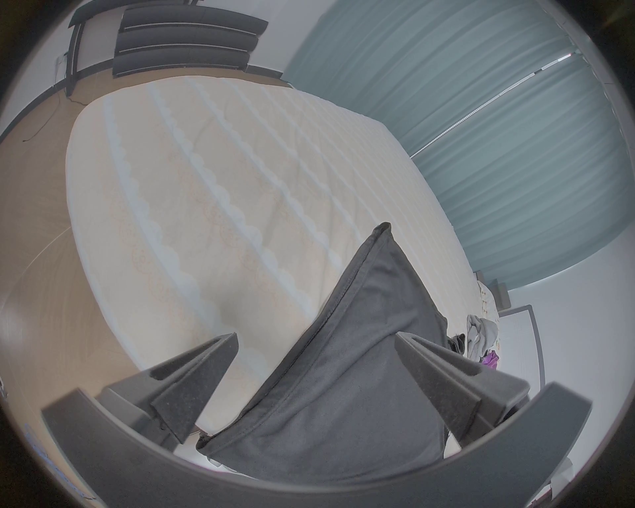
How much extra depth does the spot at column 321, row 219 have over the spot at column 310, row 366 in mm?
Answer: 84 millimeters
Distance, the spot at column 321, row 219 to the spot at column 347, row 304 in mm?
Answer: 117 millimeters
How much depth separates the spot at column 281, row 335 from the spot at column 318, row 184 in mm?
Answer: 107 millimeters
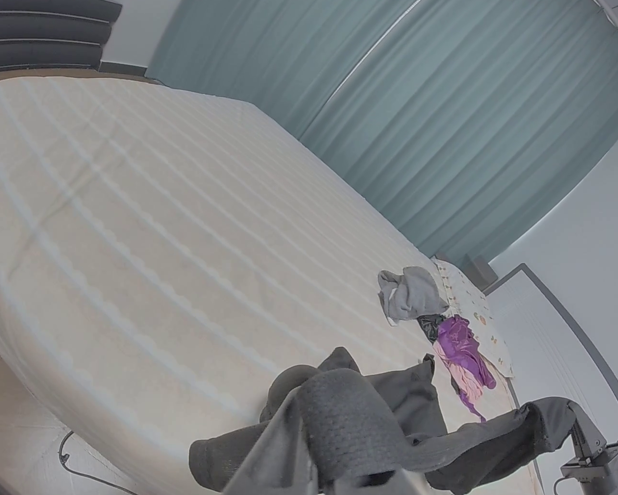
How much extra depth does the spot at column 274, row 116 have over the spot at column 484, row 90 in mm?
Answer: 462 millimeters
Distance, the spot at column 274, row 116 to the spot at column 98, row 200 in mm?
Answer: 1627 millimeters
How much depth separates the spot at column 98, row 200 from the spot at column 347, row 42 in mm?
Answer: 1036 millimeters
